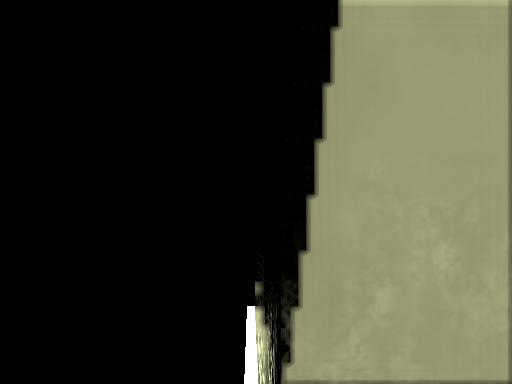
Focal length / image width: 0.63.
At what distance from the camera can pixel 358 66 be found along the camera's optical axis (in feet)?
2.677

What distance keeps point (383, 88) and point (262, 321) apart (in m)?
1.374

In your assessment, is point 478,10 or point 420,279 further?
point 478,10

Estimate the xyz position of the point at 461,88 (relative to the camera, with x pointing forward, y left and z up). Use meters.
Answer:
(0.815, -0.507, 0.255)

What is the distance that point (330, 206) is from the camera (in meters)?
0.781

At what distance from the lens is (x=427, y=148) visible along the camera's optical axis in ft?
2.622

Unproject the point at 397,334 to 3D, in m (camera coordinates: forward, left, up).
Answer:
(0.756, -0.324, -0.326)

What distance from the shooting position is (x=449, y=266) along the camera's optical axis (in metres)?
0.773

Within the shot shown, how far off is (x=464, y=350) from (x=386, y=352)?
0.180m

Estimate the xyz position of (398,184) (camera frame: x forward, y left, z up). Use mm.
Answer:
(789, -340, 18)

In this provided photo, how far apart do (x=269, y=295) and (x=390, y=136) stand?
0.697 metres

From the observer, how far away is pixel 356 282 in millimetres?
765

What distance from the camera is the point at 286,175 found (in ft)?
2.581

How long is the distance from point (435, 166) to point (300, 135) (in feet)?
1.093

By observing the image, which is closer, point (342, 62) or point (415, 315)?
point (415, 315)

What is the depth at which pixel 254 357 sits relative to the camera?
2727mm

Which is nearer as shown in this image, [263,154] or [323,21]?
[323,21]

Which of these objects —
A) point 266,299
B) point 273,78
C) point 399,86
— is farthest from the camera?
point 266,299

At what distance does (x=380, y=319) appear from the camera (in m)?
0.758

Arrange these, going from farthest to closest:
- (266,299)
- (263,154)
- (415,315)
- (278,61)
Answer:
(263,154), (266,299), (278,61), (415,315)

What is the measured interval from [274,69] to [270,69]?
248mm

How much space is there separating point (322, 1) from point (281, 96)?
266 millimetres

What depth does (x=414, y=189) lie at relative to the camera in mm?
789
